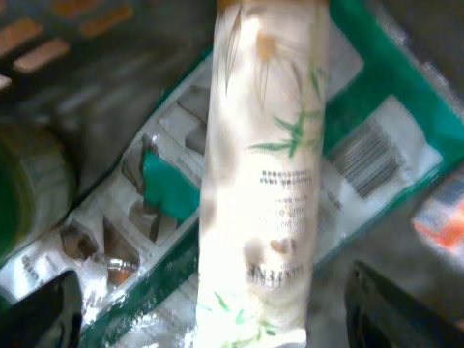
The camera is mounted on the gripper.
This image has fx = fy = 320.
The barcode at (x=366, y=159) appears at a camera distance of 18cm.
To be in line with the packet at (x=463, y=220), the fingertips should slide 13cm to the right.
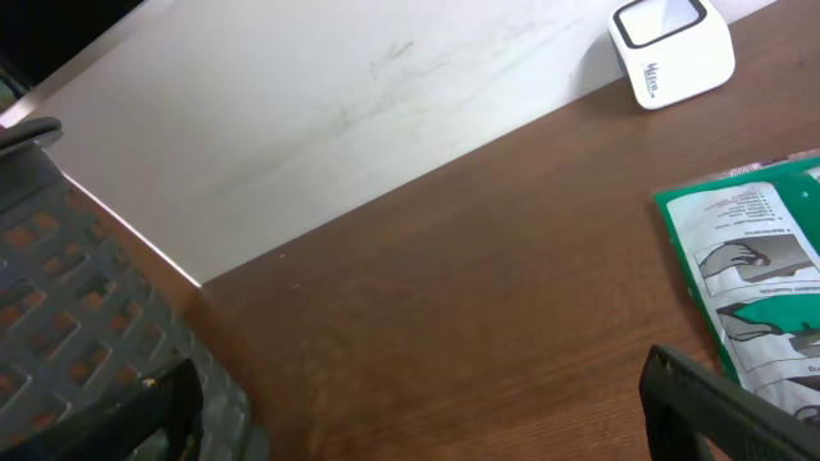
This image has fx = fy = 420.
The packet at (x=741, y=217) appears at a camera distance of 26cm.
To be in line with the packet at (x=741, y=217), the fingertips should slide 21cm to the right.
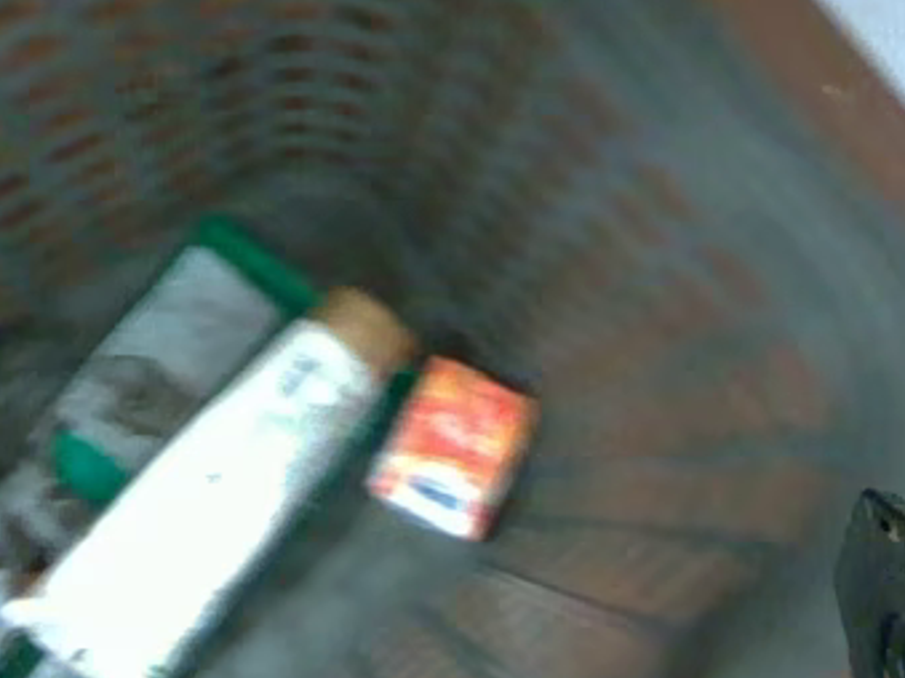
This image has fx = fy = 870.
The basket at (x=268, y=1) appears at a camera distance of 35cm.
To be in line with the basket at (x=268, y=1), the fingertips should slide 4cm to the left.
